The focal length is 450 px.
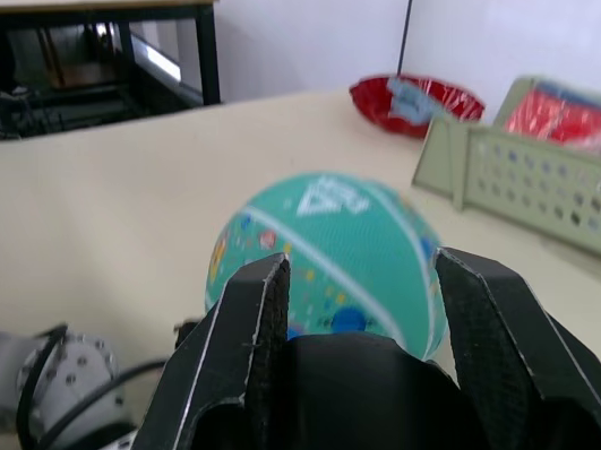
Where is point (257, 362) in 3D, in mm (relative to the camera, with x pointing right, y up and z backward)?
(-6, -20, -63)

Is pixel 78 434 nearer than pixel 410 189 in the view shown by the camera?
Yes

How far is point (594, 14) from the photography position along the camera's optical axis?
2.284 feet

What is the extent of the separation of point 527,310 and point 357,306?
17.7 centimetres

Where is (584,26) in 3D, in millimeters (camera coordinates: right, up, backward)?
(474, 332, -712)

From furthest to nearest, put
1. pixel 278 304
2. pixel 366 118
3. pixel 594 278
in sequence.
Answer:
1. pixel 366 118
2. pixel 594 278
3. pixel 278 304

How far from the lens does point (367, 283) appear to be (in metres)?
0.24

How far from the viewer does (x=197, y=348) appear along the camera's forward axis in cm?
6.4

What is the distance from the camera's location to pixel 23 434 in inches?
9.87

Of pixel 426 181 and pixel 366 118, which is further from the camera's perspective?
pixel 366 118

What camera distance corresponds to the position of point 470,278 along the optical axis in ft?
0.25

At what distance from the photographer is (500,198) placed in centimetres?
51.5

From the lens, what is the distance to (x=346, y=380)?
0.225ft

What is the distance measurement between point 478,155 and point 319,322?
0.36 meters

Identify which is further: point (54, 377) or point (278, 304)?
point (54, 377)

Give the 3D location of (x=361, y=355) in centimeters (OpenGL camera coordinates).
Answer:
(1.1, -2.3, -7.5)

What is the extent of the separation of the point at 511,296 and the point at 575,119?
63.5 centimetres

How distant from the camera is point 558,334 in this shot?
0.06 metres

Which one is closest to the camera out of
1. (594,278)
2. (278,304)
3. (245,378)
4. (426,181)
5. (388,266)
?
(245,378)

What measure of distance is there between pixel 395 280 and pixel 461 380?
0.17m

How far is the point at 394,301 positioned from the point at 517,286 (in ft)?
0.59

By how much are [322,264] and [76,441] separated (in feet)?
0.57

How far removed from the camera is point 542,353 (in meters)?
0.06
